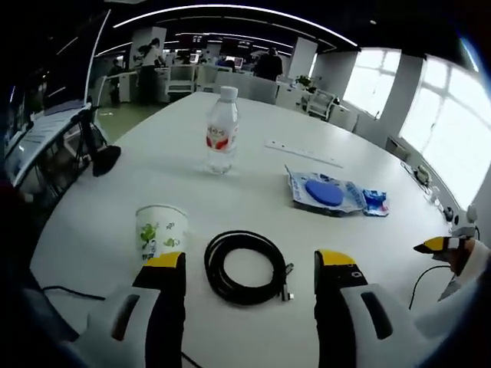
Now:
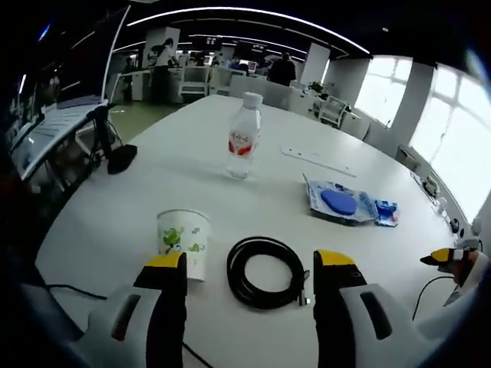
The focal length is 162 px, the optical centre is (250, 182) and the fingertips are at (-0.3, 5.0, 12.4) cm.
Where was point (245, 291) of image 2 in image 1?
[224, 287]
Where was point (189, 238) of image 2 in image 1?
[163, 233]
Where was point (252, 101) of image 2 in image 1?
[228, 94]
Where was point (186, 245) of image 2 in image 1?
[161, 240]
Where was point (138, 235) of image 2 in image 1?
[121, 234]
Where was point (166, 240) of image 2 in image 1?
[143, 236]
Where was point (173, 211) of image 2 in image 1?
[150, 207]
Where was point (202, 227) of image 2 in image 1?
[177, 222]
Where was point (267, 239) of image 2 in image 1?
[247, 233]
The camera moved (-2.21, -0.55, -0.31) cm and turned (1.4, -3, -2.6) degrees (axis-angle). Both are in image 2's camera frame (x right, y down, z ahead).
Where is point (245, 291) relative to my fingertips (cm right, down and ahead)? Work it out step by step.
In image 1: (224, 287)
Lens distortion: too large to triangulate
Depth by eye ≈ 16.7 cm
Right of the camera ≈ -0.7 cm
Down from the camera ≈ 13.4 cm
Offset = (right, down, depth) − fingertips = (-0.7, 13.4, 16.7) − (-0.3, 5.0, 12.4) = (-0.4, 8.4, 4.3) cm
Between the fingers? no
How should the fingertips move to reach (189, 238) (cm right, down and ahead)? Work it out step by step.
In image 1: (163, 233)
Lens distortion: too large to triangulate
Depth by eye ≈ 15.9 cm
Right of the camera ≈ -6.6 cm
Down from the camera ≈ 6.0 cm
Offset = (right, down, depth) − fingertips = (-6.6, 6.0, 15.9) − (-0.3, 5.0, 12.4) = (-6.3, 1.0, 3.5) cm
Between the fingers? no
